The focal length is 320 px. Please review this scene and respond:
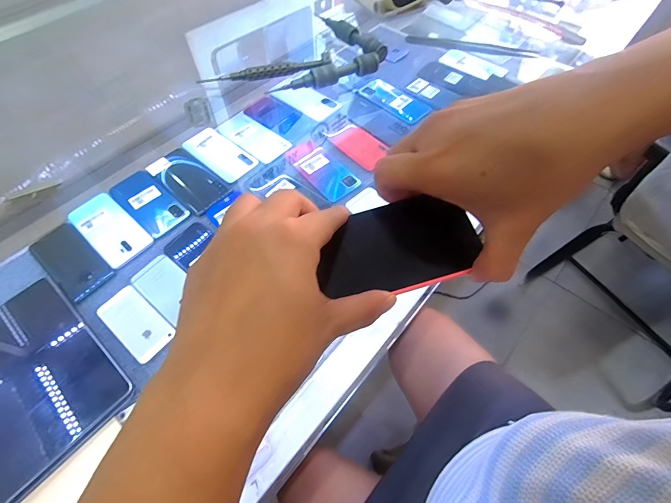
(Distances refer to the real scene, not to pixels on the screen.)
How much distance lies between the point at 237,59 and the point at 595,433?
188.2 cm

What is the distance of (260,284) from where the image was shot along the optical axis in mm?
132

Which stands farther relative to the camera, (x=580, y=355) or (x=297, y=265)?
(x=580, y=355)

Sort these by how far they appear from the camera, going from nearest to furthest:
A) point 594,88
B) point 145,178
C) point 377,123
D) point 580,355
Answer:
point 594,88, point 145,178, point 377,123, point 580,355

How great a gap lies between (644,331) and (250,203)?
4.773 ft

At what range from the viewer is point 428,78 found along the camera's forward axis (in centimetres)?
77.2

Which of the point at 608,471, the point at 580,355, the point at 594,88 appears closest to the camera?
the point at 594,88

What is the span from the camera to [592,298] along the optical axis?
116.1 cm

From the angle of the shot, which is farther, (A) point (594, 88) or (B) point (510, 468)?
(B) point (510, 468)

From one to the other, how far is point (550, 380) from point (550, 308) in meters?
0.245

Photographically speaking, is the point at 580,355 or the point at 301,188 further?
the point at 580,355

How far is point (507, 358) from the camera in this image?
1124mm

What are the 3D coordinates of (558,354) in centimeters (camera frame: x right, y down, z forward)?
(74.2, 34.1, 108.2)

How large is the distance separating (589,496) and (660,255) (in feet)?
3.031

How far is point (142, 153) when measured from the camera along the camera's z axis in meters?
0.668

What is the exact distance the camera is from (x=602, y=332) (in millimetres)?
1113

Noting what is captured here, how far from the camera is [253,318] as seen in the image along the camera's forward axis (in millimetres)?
127

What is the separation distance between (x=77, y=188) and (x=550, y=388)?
1.393m

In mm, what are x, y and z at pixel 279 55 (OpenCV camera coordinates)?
(-290, -1017, 1681)

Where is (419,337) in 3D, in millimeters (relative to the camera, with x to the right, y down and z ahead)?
(155, 157, 596)

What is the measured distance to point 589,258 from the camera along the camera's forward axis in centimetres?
126.2

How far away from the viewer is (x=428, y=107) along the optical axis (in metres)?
0.718

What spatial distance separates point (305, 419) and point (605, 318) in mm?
1209
